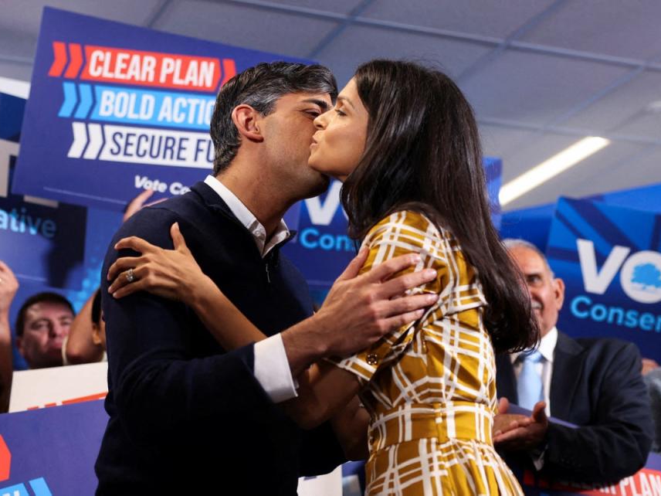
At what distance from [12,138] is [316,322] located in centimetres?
229

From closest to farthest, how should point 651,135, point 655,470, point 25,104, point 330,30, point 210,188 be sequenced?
point 210,188
point 655,470
point 25,104
point 330,30
point 651,135

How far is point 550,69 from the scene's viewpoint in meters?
6.22

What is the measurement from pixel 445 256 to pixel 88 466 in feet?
4.70

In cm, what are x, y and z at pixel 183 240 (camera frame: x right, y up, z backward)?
(-27, 1, -177)

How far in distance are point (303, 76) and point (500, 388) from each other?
142cm

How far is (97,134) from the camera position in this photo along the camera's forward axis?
10.5 ft

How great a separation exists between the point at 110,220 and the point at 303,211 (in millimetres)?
724

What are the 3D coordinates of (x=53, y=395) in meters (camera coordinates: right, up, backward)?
(-0.84, -0.45, -2.92)

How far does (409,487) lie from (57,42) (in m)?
2.28

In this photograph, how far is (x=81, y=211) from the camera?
3.57m

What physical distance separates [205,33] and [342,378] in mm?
4604

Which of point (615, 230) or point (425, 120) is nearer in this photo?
point (425, 120)

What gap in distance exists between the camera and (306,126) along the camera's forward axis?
2232 millimetres

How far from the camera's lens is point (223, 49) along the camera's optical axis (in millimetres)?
3383

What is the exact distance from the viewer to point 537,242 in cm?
433

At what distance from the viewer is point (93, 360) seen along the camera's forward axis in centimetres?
344

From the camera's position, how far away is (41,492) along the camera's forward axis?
245 cm

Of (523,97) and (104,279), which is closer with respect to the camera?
(104,279)

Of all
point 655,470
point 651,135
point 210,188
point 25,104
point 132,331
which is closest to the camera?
point 132,331

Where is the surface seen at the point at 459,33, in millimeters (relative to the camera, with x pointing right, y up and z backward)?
(771, 1277, -5769)

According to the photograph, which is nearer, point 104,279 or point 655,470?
point 104,279

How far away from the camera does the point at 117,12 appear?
5574 millimetres
